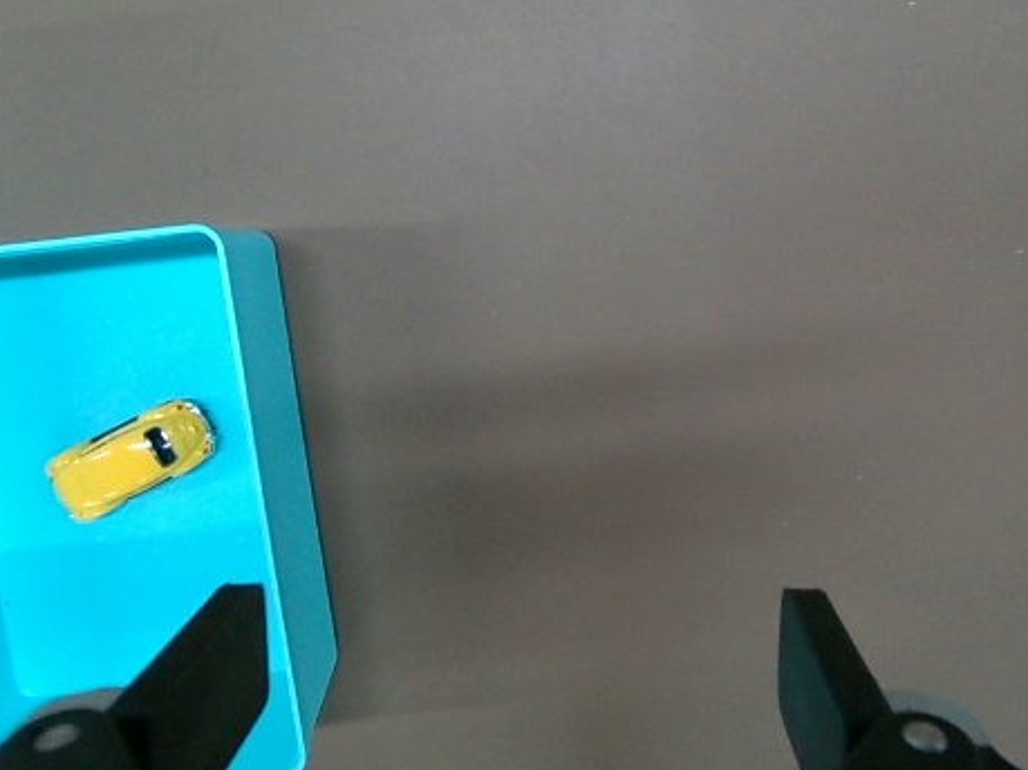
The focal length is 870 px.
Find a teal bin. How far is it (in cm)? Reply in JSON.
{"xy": [5, 607], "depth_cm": 59.2}
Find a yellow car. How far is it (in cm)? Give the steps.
Pixel: (160, 444)
Edges: (58, 496), (206, 422)
Size in pixels = sqrt((206 - 58)^2 + (496 - 422)^2) = 165 px
Real size ≈ 10.4 cm
Depth = focal length * real size / size in pixels = 870 * 10.4 / 165 = 54.8 cm
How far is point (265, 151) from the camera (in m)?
0.550
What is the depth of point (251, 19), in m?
0.539
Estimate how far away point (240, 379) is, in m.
0.469
